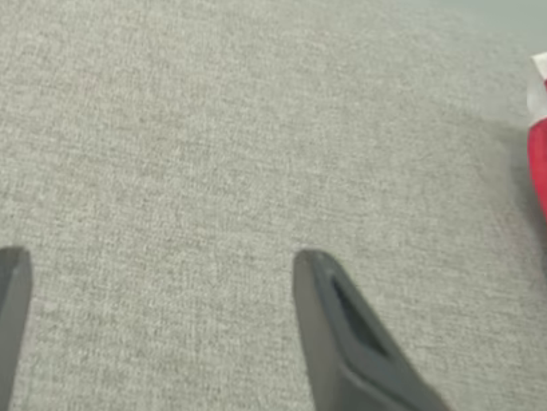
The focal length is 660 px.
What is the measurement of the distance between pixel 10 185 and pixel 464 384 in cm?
13.7

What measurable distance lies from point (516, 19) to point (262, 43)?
1.795 ft

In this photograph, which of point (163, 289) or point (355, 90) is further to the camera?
point (355, 90)

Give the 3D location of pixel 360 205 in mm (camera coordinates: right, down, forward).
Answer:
(27, 0, 223)

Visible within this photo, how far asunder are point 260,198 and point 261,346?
5.4cm

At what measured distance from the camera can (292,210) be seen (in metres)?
0.210

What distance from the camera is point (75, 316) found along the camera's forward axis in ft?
0.515

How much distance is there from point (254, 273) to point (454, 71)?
0.180m

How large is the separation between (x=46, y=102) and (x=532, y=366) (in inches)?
6.57

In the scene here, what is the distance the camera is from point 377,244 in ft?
0.698

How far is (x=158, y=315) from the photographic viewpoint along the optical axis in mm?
166

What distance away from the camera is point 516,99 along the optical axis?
0.321 m

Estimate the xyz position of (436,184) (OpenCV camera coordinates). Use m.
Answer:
(0.056, -0.007, 0.246)

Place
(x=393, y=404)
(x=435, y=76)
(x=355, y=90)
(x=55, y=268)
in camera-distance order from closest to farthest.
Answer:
(x=393, y=404)
(x=55, y=268)
(x=355, y=90)
(x=435, y=76)

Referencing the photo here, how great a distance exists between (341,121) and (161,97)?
7.0 cm

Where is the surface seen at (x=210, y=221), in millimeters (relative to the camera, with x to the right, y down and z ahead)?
(-19, 5, 195)

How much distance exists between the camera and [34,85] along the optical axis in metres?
0.212

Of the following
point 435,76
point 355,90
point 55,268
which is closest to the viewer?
point 55,268

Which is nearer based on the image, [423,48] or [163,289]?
[163,289]

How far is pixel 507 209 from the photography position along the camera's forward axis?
0.250 metres

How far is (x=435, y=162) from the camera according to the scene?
257mm

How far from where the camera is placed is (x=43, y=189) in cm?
18.1
